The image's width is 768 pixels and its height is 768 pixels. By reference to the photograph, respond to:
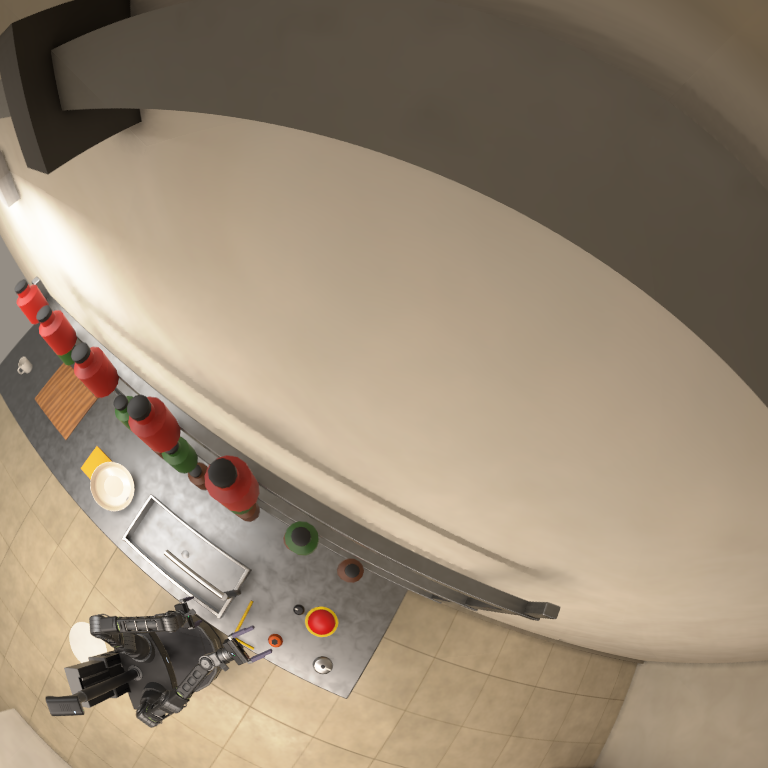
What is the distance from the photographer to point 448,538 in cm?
75.5

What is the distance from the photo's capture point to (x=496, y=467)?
40.4cm

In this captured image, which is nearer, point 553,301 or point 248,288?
point 553,301

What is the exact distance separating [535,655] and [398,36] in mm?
3342

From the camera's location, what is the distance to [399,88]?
8.6cm

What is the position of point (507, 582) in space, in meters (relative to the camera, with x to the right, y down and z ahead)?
(0.373, 0.599, 0.900)

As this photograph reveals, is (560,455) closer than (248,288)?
Yes

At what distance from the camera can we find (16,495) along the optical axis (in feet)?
6.015

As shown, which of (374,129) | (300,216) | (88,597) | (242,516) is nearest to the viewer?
(374,129)

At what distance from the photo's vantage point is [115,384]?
2.232 feet

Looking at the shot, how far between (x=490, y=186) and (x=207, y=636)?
258.7 cm

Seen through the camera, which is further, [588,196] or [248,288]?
[248,288]

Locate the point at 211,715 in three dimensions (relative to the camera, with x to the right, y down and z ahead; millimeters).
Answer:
(-1240, 2382, 1495)

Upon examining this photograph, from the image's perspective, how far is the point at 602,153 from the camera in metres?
0.074

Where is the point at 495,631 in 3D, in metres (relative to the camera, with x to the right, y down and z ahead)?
(0.877, 1.946, 2.192)

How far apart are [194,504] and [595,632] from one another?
2.111 m

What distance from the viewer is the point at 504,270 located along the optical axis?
0.209 m

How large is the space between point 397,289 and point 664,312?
7.64 inches

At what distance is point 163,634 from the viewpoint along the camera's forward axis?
1.578 meters

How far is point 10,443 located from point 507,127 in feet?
13.981

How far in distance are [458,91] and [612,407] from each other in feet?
0.842

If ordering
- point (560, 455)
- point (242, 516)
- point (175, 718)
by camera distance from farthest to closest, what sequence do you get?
point (175, 718) → point (242, 516) → point (560, 455)

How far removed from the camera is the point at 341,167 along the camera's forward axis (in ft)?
0.661
